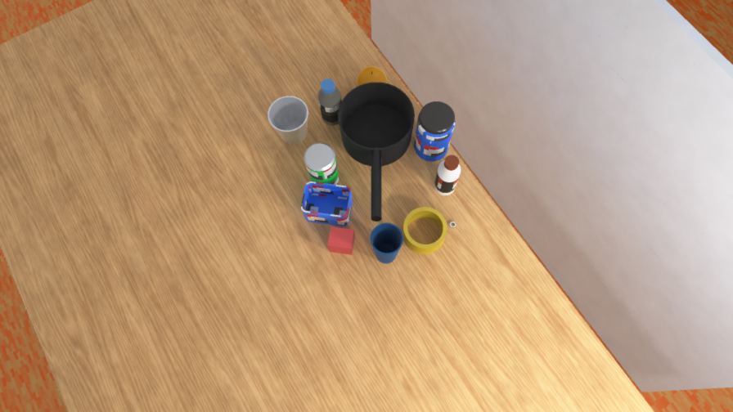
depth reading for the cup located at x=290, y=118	1.30m
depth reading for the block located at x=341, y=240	1.16m
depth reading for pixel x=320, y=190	1.22m
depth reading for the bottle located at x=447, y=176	1.15m
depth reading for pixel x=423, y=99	2.19m
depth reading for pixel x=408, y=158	1.27m
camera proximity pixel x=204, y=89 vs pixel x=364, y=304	pixel x=364, y=304
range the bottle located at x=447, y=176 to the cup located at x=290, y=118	0.41m
